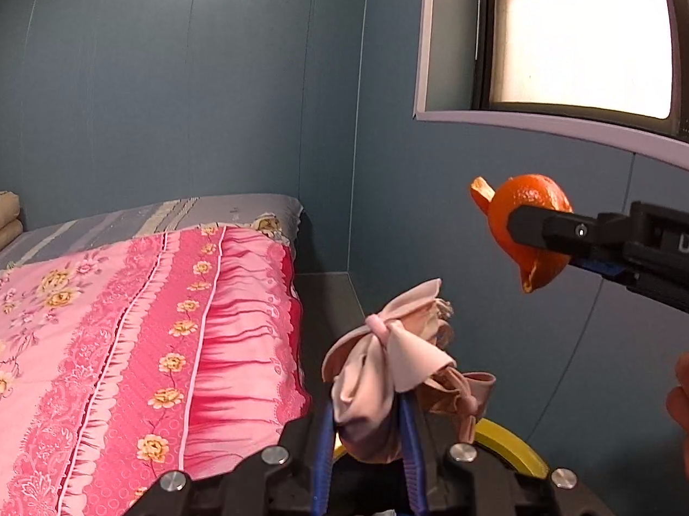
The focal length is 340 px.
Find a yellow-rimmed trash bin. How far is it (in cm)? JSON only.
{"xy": [491, 436], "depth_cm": 32.8}
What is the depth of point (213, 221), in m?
1.14
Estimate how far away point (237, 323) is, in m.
0.57
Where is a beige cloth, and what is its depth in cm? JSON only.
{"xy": [394, 354], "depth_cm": 11.3}
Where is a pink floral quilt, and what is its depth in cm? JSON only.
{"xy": [106, 369], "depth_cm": 44.2}
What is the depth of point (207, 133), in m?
1.33
